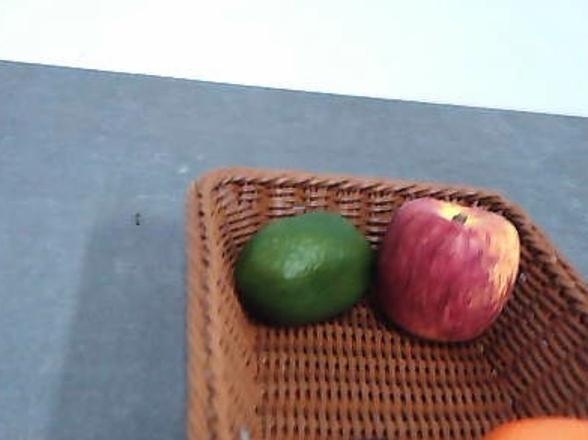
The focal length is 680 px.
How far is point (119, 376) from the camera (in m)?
0.339
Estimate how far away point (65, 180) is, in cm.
49.4
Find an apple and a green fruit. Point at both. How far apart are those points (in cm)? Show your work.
Apple: at (447, 253), depth ≈ 33.2 cm
Green fruit: at (303, 271), depth ≈ 33.6 cm
Difference across the image ≈ 7.0 cm
Depth difference = 33.6 − 33.2 = 0.4 cm
Distance = √(difference across the image² + depth difference²) = √(7.0² + 0.4²) = 7.0 cm
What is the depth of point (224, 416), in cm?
23.9
